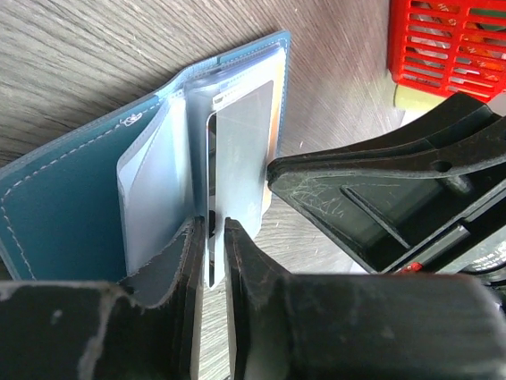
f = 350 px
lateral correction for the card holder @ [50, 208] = left
